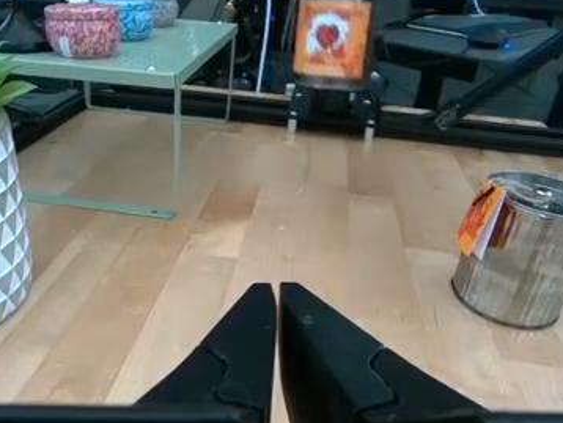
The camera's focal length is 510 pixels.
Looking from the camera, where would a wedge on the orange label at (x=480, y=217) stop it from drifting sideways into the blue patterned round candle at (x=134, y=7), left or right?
Left.
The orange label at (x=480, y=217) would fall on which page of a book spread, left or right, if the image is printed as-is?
Right.
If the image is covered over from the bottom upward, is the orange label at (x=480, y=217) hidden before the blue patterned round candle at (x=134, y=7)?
Yes.
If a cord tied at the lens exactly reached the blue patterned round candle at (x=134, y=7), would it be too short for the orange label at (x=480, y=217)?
No.
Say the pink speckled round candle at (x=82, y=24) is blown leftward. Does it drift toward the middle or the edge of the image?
The edge.
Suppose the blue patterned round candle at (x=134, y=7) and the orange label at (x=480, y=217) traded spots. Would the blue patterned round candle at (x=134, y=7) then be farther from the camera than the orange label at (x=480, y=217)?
No.
